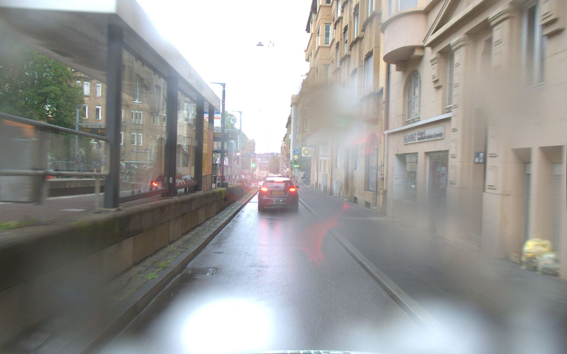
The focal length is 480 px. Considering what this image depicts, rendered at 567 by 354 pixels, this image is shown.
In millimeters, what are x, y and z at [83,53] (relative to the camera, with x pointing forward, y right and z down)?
(7798, -3356, -1876)

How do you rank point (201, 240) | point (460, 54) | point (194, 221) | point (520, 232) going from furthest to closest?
point (194, 221) > point (460, 54) > point (201, 240) > point (520, 232)

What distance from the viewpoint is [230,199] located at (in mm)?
21381

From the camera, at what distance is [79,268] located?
485 cm

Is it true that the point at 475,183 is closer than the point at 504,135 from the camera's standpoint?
No

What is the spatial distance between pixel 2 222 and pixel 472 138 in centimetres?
935

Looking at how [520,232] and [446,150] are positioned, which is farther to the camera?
[446,150]

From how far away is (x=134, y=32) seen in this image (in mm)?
6437

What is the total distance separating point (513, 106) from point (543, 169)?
4.72ft

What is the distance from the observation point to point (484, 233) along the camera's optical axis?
10308 millimetres

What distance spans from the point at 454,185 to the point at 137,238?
7463 millimetres

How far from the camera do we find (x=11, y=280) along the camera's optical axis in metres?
3.44

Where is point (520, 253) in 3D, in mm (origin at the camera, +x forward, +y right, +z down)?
(8326, 4060, 1323)

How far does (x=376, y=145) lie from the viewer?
72.2 ft

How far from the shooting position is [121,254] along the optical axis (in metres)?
6.23

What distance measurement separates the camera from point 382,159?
19175mm

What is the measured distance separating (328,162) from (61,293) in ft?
116

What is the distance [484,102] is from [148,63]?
700 centimetres

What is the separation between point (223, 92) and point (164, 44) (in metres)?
11.3

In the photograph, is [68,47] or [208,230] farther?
[208,230]

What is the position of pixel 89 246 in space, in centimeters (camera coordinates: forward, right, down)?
(480, -201, 69)

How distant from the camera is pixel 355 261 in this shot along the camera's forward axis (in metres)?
8.87

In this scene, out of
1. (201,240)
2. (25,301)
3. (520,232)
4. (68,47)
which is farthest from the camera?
(201,240)
